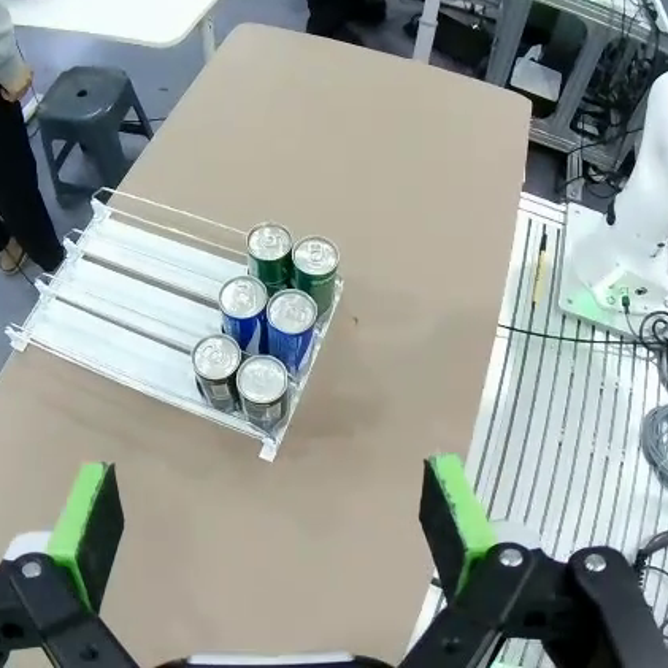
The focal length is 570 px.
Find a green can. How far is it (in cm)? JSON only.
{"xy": [318, 256], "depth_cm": 61.7}
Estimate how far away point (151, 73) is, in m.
2.344
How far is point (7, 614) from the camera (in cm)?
8.7
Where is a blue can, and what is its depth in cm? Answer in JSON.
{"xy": [243, 295], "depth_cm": 59.5}
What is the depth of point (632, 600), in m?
0.076
